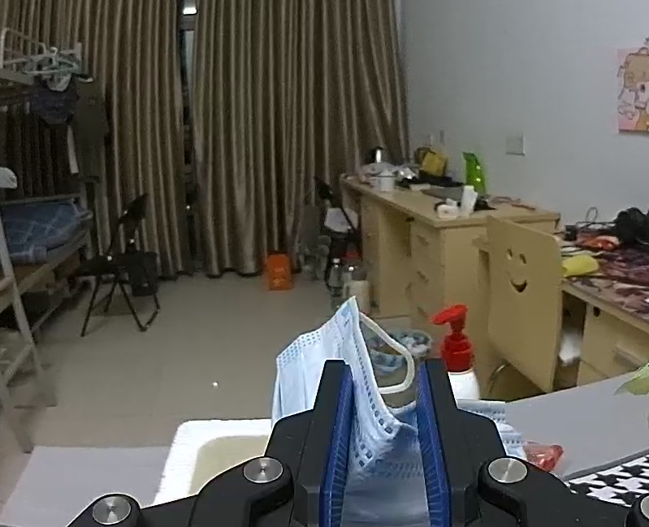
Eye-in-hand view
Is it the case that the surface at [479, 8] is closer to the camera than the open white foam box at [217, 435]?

No

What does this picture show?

A gripper with black and blue fingers holds a light blue face mask in a room with desks, chairs, a bunk bed and long curtains.

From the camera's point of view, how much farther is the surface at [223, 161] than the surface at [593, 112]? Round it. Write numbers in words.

Seven feet

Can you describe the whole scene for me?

This looks like a dorm-style room with a metal-framed bunk on the left, striped brown curtains across the back and cluttered wooden desks along the right wall. In the foreground, a gripper holds a pale blue disposable mask above a white container, near a bottle with a red pump top.

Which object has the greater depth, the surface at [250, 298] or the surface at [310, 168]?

The surface at [310, 168]

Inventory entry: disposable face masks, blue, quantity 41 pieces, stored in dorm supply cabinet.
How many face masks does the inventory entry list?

The entry lists 41 pieces.

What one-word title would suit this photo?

Dormitory

